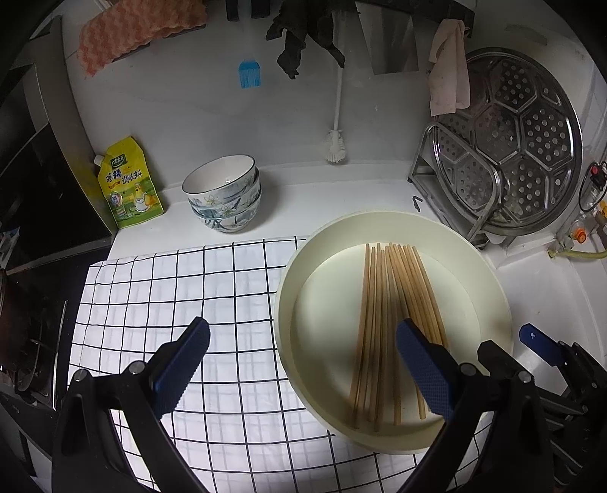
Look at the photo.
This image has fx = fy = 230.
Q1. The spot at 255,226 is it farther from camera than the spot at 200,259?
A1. yes

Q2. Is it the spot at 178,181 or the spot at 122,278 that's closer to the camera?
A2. the spot at 122,278

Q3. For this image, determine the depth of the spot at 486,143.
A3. 24.9 centimetres

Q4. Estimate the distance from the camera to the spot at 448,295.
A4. 27.9 centimetres

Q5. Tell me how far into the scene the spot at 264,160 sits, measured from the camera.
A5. 40.9 centimetres

